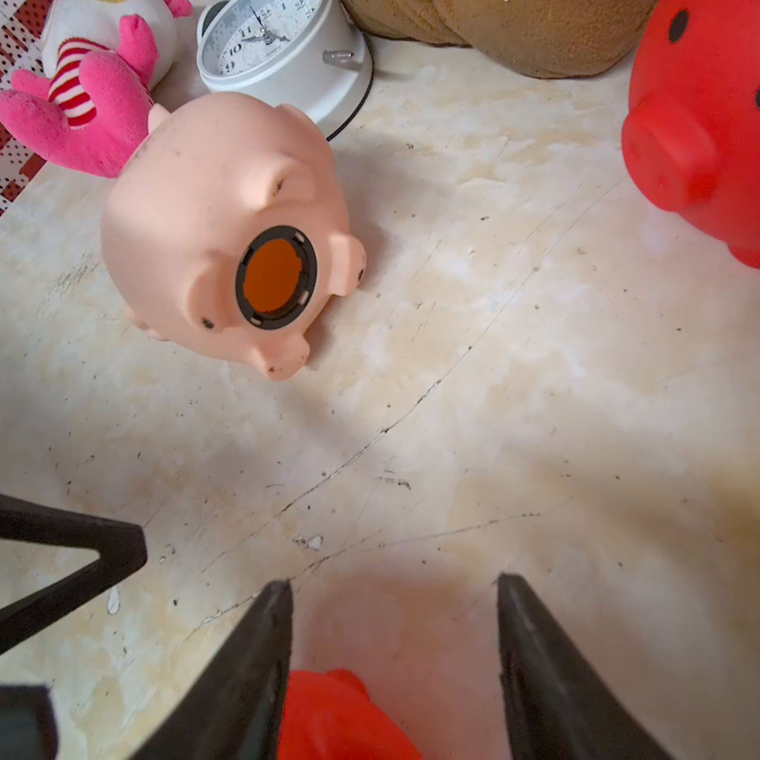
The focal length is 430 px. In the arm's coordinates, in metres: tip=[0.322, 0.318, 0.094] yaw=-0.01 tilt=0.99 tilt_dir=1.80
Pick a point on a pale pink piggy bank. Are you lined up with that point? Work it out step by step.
Pale pink piggy bank: at (230, 230)
Going straight down, the gripper lands at: (462, 617)
Error right in the picture ≈ -0.063 m
Error up in the picture ≈ 0.123 m
Picture right, in the arm's axes = (cos(yaw), sin(yaw)) = (cos(-0.01), sin(-0.01)) = (1.000, -0.010)
Picture up, in the arm's axes = (-sin(yaw), cos(yaw)) = (0.010, 1.000)
Move = error right * picture right + error up * picture up = -0.063 * (1.000, -0.010) + 0.123 * (0.010, 1.000) = (-0.062, 0.124) m
New position = tip + move = (0.322, 0.318) + (-0.062, 0.124) = (0.260, 0.442) m
Distance to move = sqrt((-0.062)^2 + 0.124^2) = 0.139 m
Lined up (within 0.02 m)? 0.139 >= 0.02, so no
